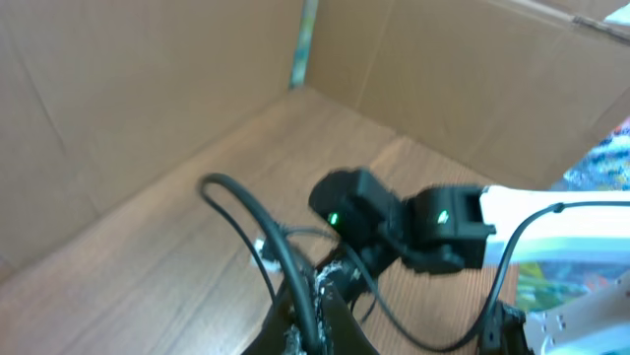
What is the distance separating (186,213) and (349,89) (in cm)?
64.5

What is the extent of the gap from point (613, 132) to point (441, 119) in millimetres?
391

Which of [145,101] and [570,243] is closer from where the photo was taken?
[570,243]

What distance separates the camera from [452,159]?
3.278ft

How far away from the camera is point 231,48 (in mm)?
731

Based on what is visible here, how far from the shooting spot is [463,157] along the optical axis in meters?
0.976

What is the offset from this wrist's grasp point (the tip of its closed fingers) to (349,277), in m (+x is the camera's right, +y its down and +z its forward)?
(0.038, 0.074, 0.250)

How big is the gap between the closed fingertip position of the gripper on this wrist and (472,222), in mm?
255

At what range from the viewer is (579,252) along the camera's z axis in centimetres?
28.8

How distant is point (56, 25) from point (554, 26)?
2.976 ft

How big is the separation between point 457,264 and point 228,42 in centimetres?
65.3

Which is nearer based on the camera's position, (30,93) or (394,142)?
(30,93)

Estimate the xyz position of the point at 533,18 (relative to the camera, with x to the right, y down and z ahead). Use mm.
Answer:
(478, -352, 697)

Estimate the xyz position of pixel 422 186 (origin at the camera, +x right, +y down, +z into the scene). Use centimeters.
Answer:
(29.7, 2.4, 88.8)

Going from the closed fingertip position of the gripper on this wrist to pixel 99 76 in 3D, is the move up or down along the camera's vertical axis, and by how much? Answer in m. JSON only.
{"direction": "up", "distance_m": 0.192}

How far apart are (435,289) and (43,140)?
748mm

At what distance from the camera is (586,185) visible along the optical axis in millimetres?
854

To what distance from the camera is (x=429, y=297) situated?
0.660 meters

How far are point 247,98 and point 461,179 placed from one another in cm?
66.4

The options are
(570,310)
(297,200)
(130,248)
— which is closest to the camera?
(570,310)

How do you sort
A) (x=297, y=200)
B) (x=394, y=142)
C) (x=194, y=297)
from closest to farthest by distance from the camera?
(x=194, y=297)
(x=297, y=200)
(x=394, y=142)

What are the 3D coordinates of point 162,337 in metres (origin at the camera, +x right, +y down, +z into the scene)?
(-0.250, 0.261, 0.518)

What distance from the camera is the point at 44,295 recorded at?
1.726 feet

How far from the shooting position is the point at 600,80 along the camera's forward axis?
0.701 meters

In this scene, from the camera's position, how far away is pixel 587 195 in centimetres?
30.1

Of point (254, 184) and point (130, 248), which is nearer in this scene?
point (130, 248)

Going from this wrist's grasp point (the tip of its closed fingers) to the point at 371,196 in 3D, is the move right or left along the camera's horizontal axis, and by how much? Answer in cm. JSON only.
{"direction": "right", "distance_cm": 5.5}
